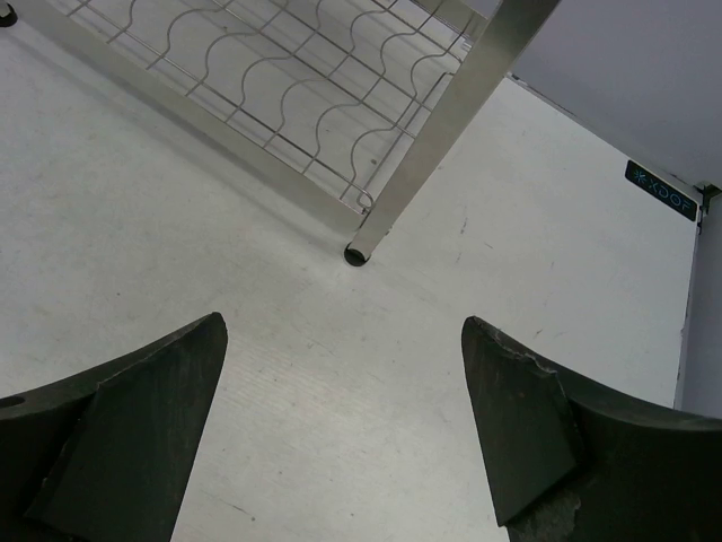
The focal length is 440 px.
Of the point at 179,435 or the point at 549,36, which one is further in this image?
the point at 549,36

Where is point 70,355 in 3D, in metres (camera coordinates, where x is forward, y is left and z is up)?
(0.317, 0.211, -0.056)

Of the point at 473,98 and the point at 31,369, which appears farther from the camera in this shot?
the point at 31,369

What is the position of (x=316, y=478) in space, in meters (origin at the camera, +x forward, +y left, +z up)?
(0.334, 0.034, -0.152)

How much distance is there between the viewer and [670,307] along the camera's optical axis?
19.44 inches

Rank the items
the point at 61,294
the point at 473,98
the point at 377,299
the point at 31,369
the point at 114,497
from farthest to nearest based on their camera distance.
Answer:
the point at 377,299
the point at 61,294
the point at 31,369
the point at 473,98
the point at 114,497

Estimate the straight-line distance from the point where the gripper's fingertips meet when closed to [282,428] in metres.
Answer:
0.22

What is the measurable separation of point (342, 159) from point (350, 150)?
0.048 ft

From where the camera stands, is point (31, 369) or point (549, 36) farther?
point (549, 36)

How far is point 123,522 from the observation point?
0.09 metres

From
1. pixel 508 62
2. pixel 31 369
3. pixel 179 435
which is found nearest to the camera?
pixel 179 435

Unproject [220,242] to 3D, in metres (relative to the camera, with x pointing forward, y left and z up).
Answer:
(0.376, 0.120, 0.030)

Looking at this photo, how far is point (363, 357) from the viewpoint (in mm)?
377

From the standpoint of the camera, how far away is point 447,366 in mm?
395

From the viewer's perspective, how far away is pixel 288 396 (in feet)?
1.14

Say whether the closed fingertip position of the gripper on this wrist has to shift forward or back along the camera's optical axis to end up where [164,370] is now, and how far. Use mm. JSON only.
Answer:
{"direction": "back", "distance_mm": 47}

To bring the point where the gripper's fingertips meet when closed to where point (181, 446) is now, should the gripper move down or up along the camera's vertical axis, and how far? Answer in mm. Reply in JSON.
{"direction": "down", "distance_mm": 27}

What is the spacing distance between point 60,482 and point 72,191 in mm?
358

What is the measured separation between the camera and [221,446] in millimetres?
324

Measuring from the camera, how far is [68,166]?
14.23 inches

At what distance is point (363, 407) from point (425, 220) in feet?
0.63

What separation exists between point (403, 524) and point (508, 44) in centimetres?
33.0

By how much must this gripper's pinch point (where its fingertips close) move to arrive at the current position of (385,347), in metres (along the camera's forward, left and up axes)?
(0.235, -0.027, -0.044)

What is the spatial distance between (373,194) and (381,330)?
13.5 cm

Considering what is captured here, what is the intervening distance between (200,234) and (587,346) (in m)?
0.39

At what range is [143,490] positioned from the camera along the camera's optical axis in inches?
3.72

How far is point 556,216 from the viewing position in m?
0.49
